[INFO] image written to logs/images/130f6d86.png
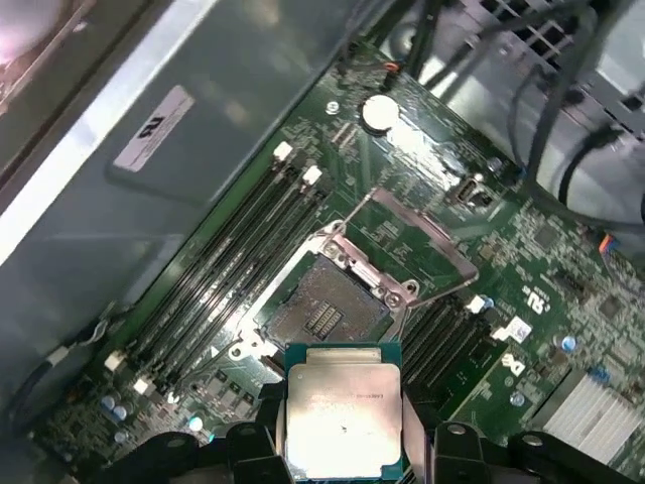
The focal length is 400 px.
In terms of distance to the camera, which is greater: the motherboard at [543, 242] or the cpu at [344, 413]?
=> the motherboard
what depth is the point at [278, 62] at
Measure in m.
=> 0.169 meters
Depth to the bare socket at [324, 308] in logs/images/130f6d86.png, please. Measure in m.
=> 0.233 meters
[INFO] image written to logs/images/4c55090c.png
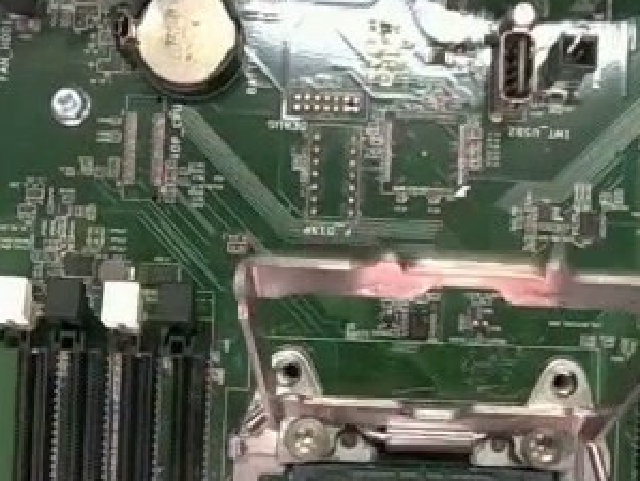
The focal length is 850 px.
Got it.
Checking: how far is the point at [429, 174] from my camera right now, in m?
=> 0.174 meters
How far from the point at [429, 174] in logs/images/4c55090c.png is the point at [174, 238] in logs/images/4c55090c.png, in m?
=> 0.054 meters
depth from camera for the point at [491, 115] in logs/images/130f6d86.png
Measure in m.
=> 0.248 meters
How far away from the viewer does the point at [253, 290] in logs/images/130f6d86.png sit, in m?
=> 0.233 meters
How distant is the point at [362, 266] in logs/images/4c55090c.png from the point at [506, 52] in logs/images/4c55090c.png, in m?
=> 0.050 meters
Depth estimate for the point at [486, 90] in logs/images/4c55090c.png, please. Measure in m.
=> 0.175 meters
